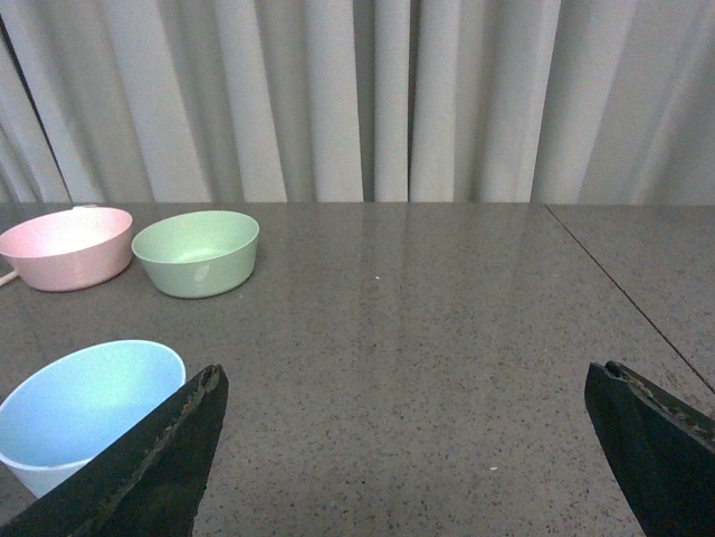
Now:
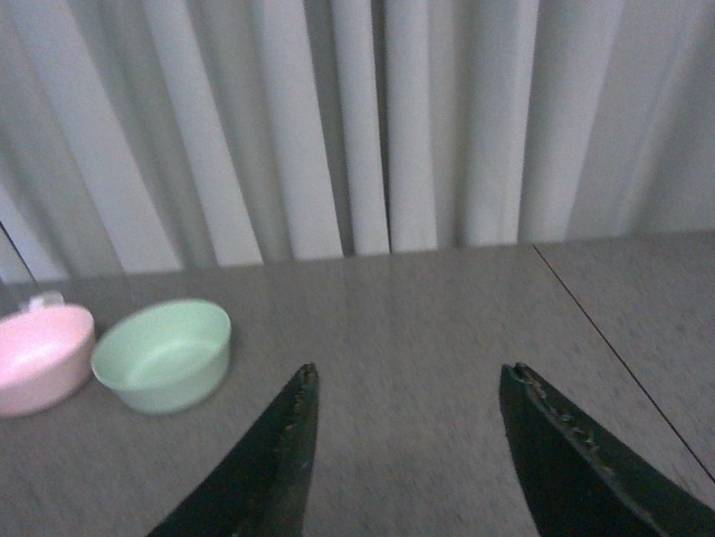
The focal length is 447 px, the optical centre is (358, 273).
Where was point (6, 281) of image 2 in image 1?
[45, 198]
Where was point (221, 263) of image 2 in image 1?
[247, 199]
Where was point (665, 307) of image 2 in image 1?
[667, 256]
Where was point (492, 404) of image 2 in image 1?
[497, 312]
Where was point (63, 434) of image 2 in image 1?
[99, 308]
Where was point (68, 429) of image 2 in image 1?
[104, 304]
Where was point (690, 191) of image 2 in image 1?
[700, 162]
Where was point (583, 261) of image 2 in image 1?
[592, 219]
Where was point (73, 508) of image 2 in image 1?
hidden
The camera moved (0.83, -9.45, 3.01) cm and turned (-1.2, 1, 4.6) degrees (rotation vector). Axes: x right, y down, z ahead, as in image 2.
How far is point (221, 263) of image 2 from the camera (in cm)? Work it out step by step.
In image 1: (247, 199)
Lens distortion: small
Corrected for the turn = (247, 199) rotated by (1.2, -1, -4.6) degrees = (232, 199)
Shift in y = 199 - 263 = -64 px
Pixels from centre = 199 - 273 = -74 px
Depth = (focal length * move down - pixels from centre * move ahead) / shift = (447 * (-9.45) - (-74) * 3.01) / (-64) = (-4224.15 - (-222.74)) / (-64) = -4001.41 / (-64) = 62.5 cm
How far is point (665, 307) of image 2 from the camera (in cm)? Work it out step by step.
In image 1: (667, 256)
Lens distortion: small
Corrected for the turn = (667, 256) rotated by (1.2, -1, -4.6) degrees = (653, 223)
Shift in y = 223 - 307 = -84 px
Pixels from centre = 223 - 273 = -50 px
Depth = (focal length * move down - pixels from centre * move ahead) / shift = (447 * (-9.45) - (-50) * 3.01) / (-84) = (-4224.15 - (-150.5)) / (-84) = -4073.65 / (-84) = 48.5 cm
